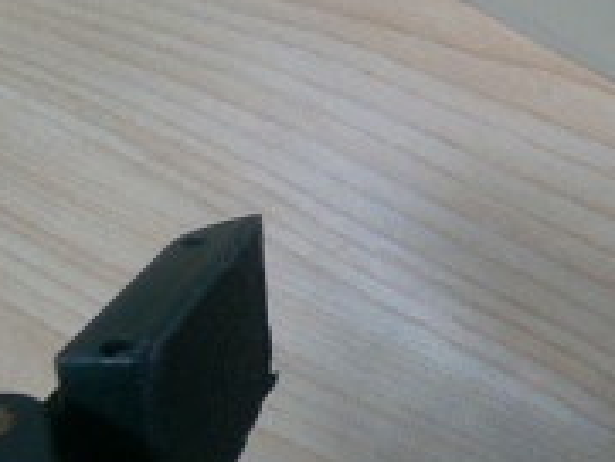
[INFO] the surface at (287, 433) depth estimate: 13.4 centimeters
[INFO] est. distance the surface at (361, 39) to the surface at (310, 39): 1.4 centimeters
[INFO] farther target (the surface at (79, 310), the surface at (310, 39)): the surface at (310, 39)
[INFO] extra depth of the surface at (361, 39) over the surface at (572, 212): 4.5 centimeters
